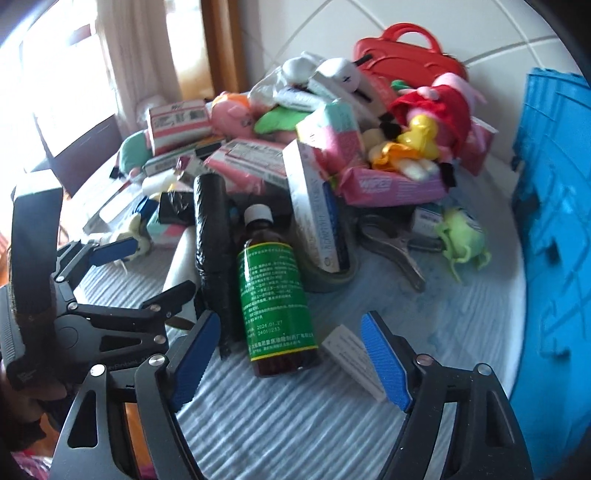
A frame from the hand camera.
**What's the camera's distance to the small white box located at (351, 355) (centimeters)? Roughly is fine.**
That's 16 cm.

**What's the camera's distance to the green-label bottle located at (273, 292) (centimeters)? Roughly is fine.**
That's 16 cm.

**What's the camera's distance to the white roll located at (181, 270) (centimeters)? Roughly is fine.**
That's 19 cm.

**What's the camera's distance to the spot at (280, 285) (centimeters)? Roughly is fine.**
That's 16 cm.

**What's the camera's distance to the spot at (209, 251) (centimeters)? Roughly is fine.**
That's 18 cm.

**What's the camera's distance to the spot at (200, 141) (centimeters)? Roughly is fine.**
That's 35 cm.

